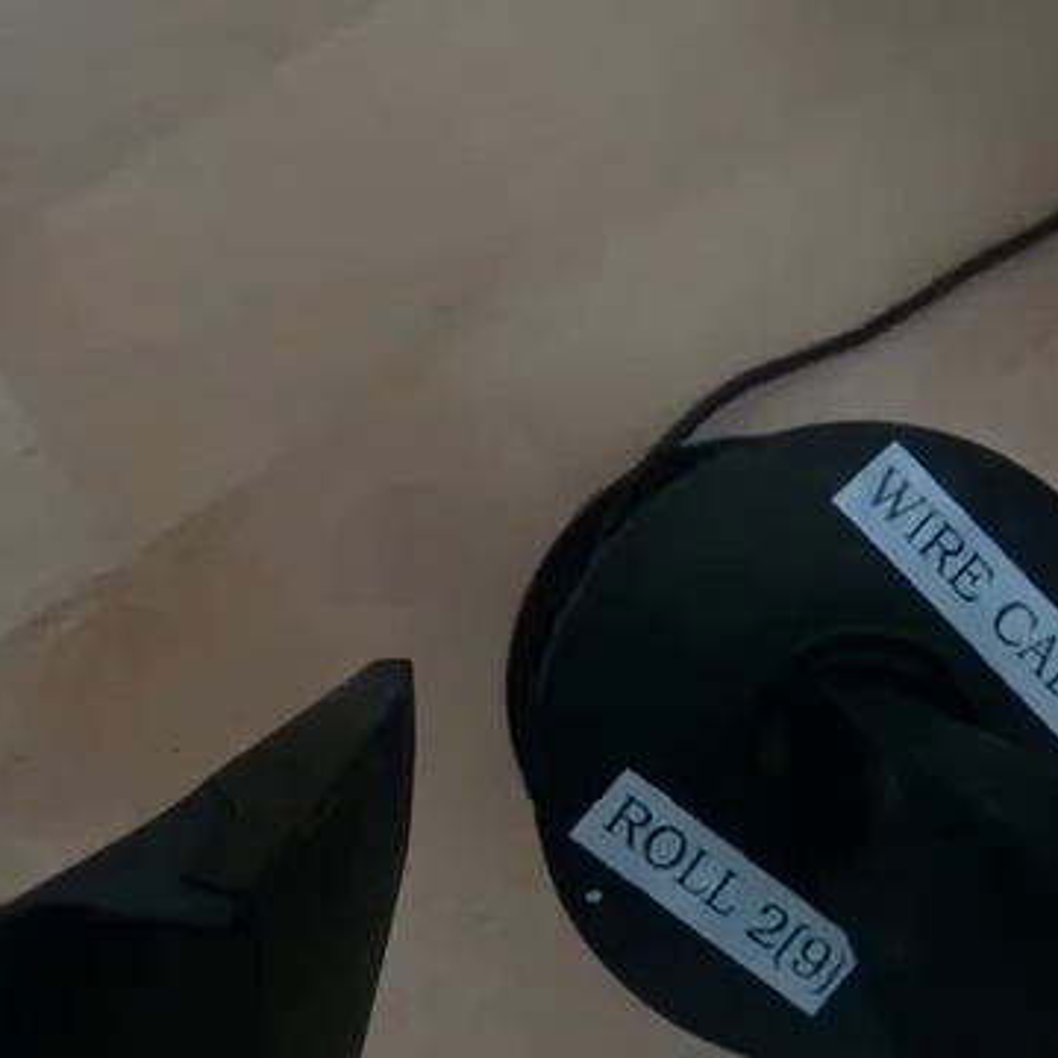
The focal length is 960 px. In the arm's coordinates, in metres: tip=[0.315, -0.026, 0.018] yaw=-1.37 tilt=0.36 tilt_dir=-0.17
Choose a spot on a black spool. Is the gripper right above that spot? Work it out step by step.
Black spool: pixel (833, 721)
Spot straight below the gripper: (602, 704)
Error right in the picture ≈ 0.018 m
Error up in the picture ≈ 0.002 m
Picture right, in the arm's axes = (cos(yaw), sin(yaw)) = (cos(-1.37), sin(-1.37)) = (0.199, -0.980)
Picture up, in the arm's axes = (-sin(yaw), cos(yaw)) = (0.980, 0.199)
Move = error right * picture right + error up * picture up = 0.018 * (0.199, -0.980) + 0.002 * (0.980, 0.199) = (0.006, -0.017) m
Goal = tip + move = (0.315, -0.026) + (0.006, -0.017) = (0.321, -0.043) m
Distance to move = sqrt(0.006^2 + (-0.017)^2) = 0.018 m
Lined up (within 0.02 m)? 0.018 < 0.02, so yes
